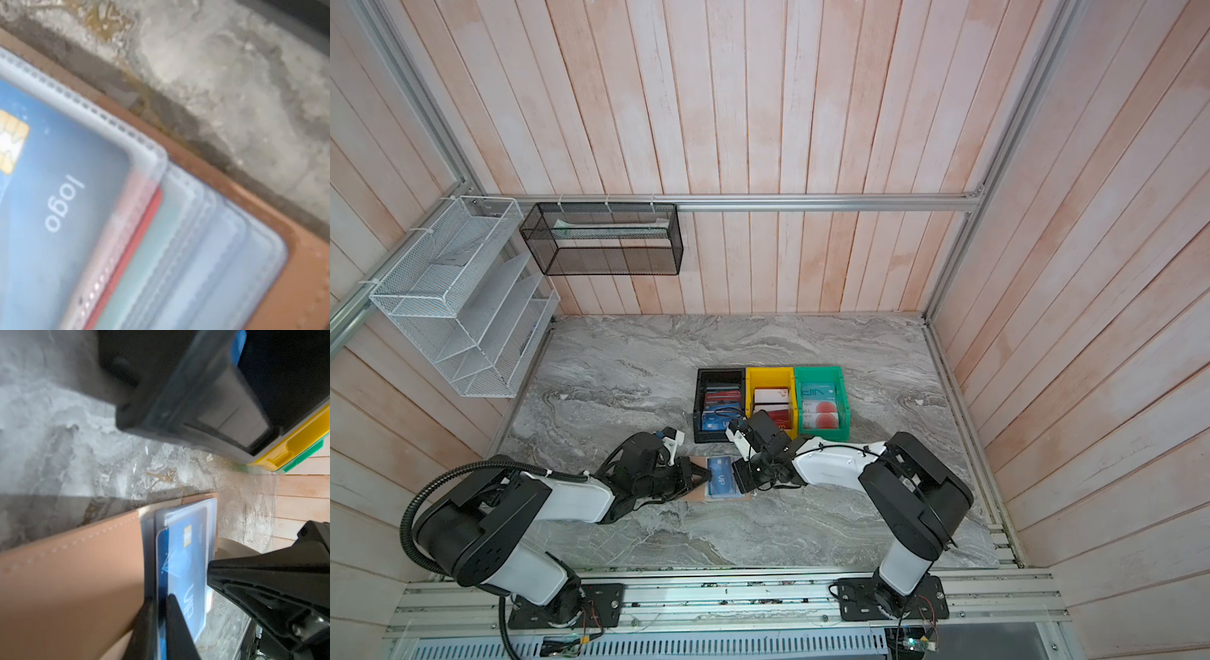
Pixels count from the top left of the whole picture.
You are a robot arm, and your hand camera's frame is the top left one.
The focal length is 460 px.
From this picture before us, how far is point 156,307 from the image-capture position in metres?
0.092

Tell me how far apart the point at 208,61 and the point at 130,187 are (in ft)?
0.098

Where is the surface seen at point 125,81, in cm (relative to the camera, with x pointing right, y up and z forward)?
(-1.0, 1.7, 10.1)

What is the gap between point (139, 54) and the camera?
0.330 ft

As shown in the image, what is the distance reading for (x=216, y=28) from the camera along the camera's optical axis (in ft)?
0.321

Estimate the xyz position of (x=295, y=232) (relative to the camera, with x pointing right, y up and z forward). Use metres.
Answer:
(0.023, -0.012, 0.092)

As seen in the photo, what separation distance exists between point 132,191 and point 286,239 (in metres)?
0.030

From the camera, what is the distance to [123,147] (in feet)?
0.295

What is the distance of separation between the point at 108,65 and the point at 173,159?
0.082 feet

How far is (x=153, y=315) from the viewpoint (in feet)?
0.301

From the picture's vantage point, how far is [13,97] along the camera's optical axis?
0.302 feet

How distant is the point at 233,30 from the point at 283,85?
14mm

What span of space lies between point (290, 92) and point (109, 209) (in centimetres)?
4.1

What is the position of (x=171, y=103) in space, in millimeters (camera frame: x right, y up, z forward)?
(0, 12, 100)

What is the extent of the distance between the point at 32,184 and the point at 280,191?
0.050 meters

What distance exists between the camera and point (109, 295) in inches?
3.60

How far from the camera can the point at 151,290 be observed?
9.1cm

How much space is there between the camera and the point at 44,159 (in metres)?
0.091
